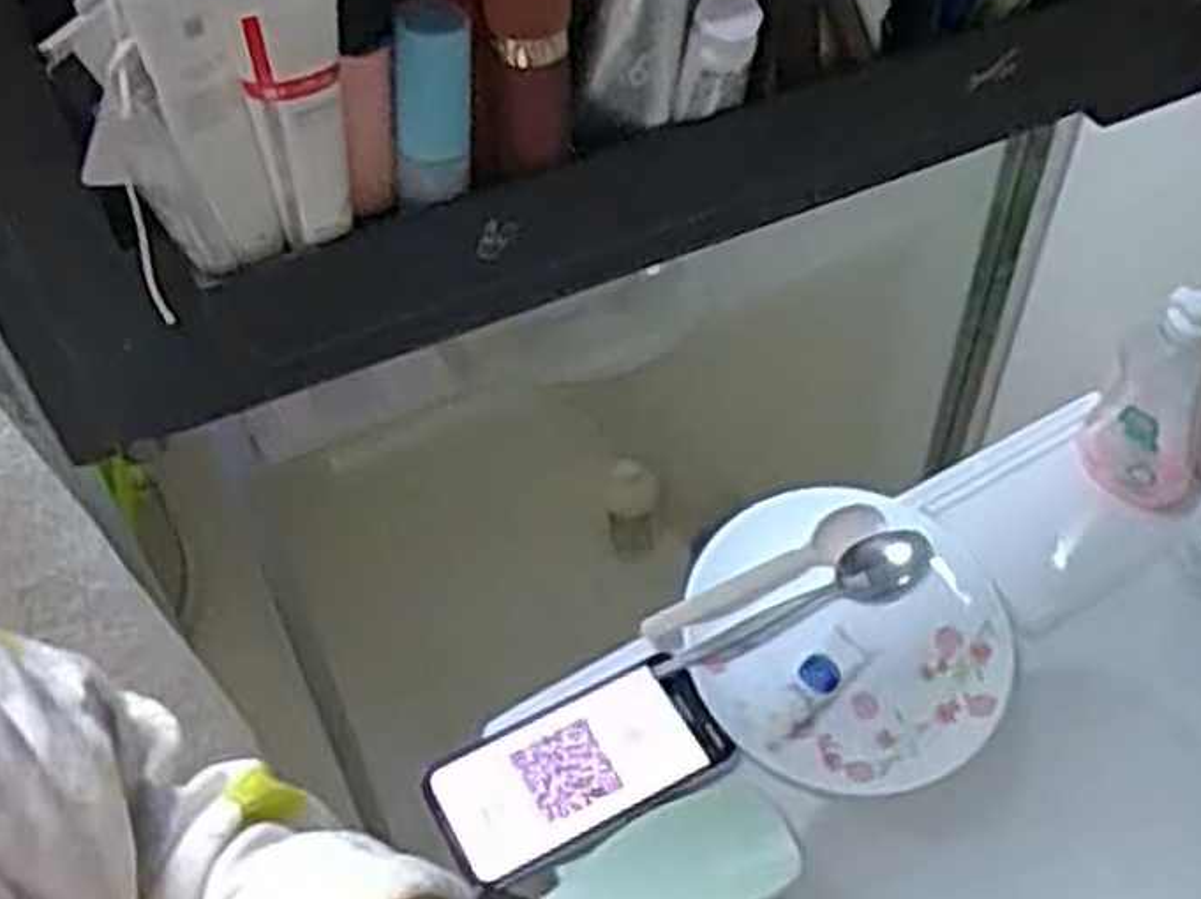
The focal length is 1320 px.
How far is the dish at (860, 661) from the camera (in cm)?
74.4
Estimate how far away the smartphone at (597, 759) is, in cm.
69.7
